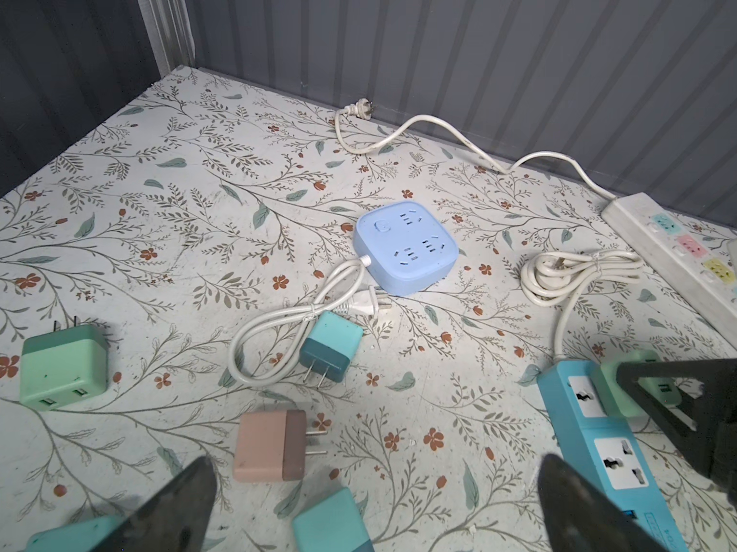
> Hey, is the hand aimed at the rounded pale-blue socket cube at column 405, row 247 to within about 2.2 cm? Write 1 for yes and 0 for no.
0
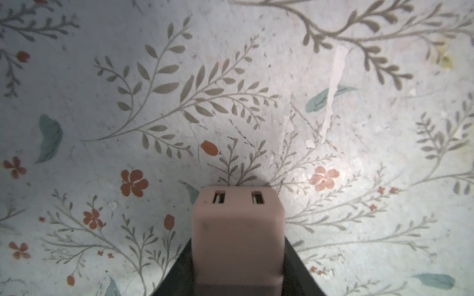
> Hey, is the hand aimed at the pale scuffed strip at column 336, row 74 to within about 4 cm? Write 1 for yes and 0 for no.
0
